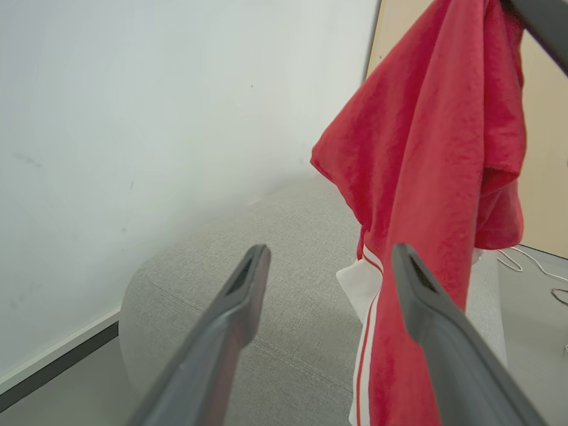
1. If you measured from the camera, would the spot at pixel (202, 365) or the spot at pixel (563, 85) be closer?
The spot at pixel (202, 365).
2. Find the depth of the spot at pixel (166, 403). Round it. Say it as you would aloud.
Six centimetres.
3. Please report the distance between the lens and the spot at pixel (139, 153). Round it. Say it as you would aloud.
Sixty-seven centimetres.
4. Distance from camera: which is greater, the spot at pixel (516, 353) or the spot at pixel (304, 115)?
The spot at pixel (304, 115).
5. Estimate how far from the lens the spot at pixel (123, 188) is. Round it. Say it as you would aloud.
Sixty-seven centimetres.
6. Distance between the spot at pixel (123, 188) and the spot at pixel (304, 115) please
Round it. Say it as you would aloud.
Seventy-four centimetres.
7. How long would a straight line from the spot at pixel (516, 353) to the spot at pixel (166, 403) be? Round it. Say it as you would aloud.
One hundred six centimetres.
